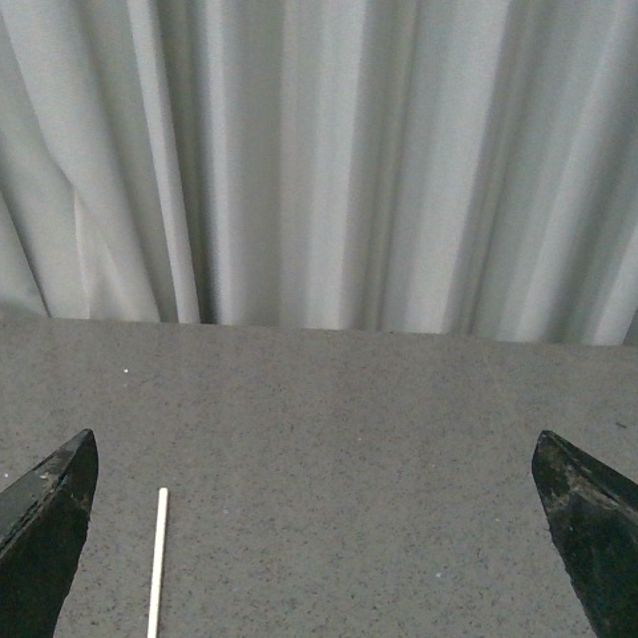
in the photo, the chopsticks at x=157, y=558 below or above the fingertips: below
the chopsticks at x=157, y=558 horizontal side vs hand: left
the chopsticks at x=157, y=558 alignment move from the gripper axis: 8.6 centimeters left, 28.0 centimeters down
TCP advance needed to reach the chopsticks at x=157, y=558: 17.8 centimeters
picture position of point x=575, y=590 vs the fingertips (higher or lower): lower
